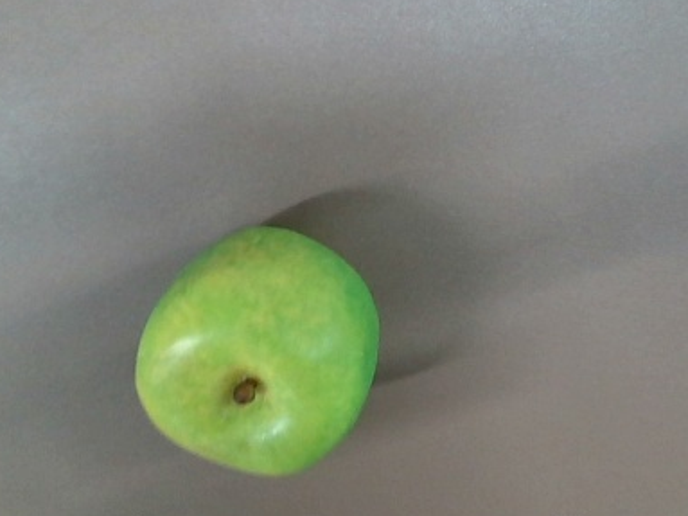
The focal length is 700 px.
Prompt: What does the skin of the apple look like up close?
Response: Smooth and slightly shiny, with faint mottling

Prompt: Checking: how far is the apple located at x=259, y=373 from my camera right now (inches)? No need to be exact. Answer in JSON.
Response: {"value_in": 8}

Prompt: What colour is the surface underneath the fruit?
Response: The surface is grey.

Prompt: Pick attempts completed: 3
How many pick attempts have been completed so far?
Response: So far, 3 pick attempts have been completed.

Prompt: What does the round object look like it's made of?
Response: Fruit, or a realistic imitation of it

